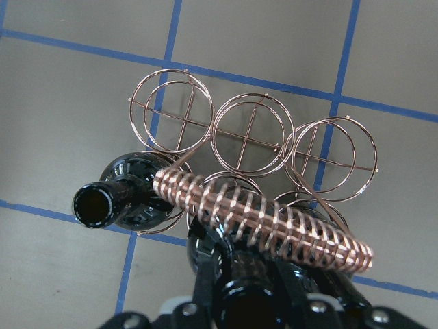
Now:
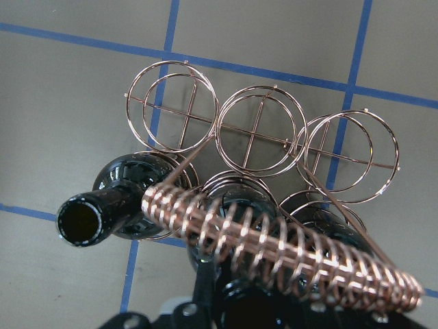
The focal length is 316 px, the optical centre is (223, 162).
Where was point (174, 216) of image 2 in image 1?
[179, 192]
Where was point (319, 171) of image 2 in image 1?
[307, 174]
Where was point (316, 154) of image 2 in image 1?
[304, 158]
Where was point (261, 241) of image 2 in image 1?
[248, 209]
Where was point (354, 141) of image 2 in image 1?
[340, 146]
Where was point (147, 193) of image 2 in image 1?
[157, 175]
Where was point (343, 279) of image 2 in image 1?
[311, 240]
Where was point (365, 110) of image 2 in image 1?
[347, 117]
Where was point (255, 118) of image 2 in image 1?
[248, 124]
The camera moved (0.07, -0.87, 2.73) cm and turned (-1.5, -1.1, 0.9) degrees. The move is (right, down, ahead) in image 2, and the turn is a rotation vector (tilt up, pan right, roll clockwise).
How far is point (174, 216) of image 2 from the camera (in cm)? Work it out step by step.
Match in image 1: (179, 192)
Lens distortion: small
Without the rotation = (179, 192) rotated by (1.5, 1.1, -0.9) degrees = (186, 184)
Disparity in y = 184 - 216 = -32 px
Pixels from centre = 184 - 162 = 22 px
Depth = (focal length × move down - pixels from centre × move ahead) / disparity = (316 × (-0.87) - 22 × 2.73) / (-32) = (-274.92 - 60.06) / (-32) = -334.98 / (-32) = 10.5 cm
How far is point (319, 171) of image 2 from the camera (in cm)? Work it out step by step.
Match in image 1: (307, 174)
Lens distortion: small
Without the rotation = (307, 174) rotated by (1.5, 1.1, -0.9) degrees = (314, 164)
Disparity in y = 164 - 171 = -7 px, too small to triangulate
Estimated depth ≈ 40.7 cm
